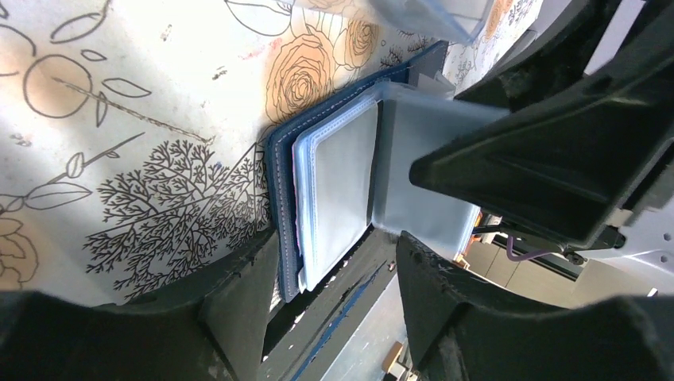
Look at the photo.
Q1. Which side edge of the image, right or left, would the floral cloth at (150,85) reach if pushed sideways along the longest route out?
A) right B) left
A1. A

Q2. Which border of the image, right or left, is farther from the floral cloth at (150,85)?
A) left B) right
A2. B

